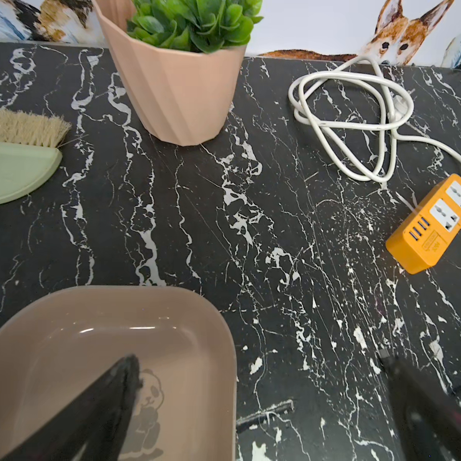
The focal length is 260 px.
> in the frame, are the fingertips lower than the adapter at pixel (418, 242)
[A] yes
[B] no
[A] yes
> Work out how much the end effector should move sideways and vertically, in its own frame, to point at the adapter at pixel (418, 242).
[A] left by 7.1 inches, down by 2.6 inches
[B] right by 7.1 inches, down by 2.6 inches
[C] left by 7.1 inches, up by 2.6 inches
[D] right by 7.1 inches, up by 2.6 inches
[B] right by 7.1 inches, down by 2.6 inches
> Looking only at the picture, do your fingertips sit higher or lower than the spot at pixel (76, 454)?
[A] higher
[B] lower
[A] higher
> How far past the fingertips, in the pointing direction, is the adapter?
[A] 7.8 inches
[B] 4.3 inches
[A] 7.8 inches
